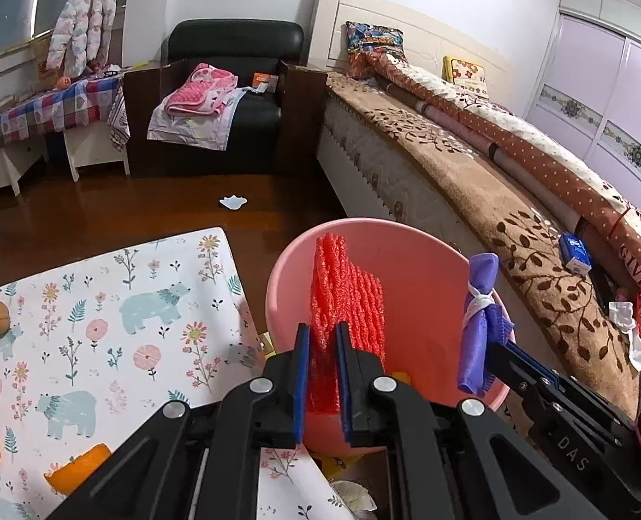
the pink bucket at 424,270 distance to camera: 30.5 cm
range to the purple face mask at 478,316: 15.8 cm
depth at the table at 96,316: 18.6 cm
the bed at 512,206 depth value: 46.2 cm
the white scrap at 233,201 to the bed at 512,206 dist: 101.3 cm
